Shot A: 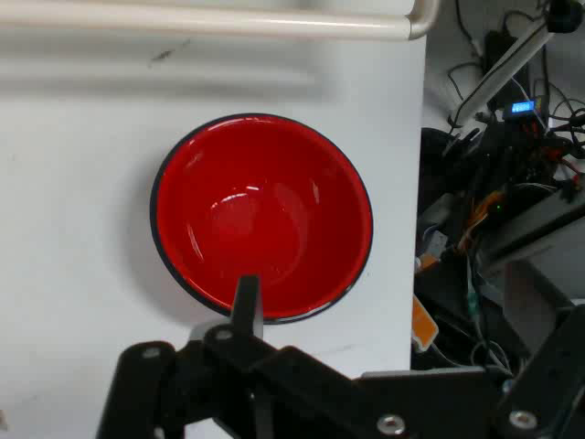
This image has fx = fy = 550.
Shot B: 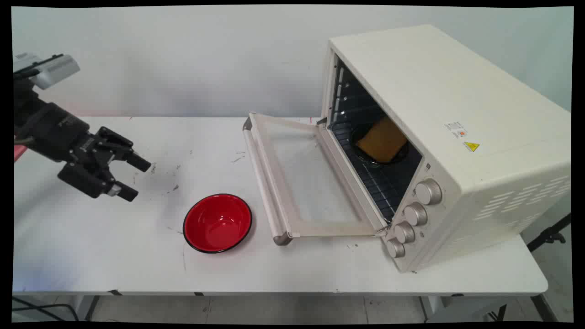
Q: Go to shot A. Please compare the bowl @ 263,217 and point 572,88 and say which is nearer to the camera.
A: bowl @ 263,217
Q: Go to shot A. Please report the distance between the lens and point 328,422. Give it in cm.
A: 9.7
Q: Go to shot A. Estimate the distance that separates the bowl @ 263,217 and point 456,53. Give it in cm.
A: 104.6
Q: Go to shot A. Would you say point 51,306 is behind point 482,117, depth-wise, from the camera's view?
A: nope
